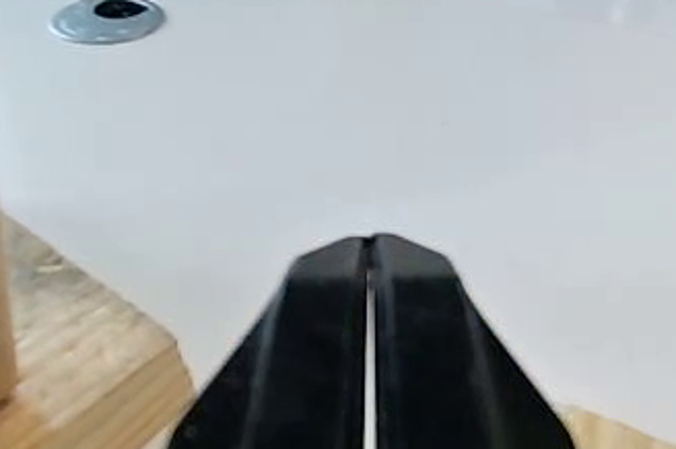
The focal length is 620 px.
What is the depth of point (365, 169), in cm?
24.7
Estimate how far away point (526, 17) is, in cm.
36.7
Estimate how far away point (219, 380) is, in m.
0.070
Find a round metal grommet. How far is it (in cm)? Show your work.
Position in the image: (110, 19)
Endpoints: (52, 20), (163, 20)
Size in the image = 163 - 52 = 111 px
Physical size ≈ 5.9 cm
Distance from the camera = focal length * physical size / size in the image = 620 * 5.9 / 111 = 33.0 cm
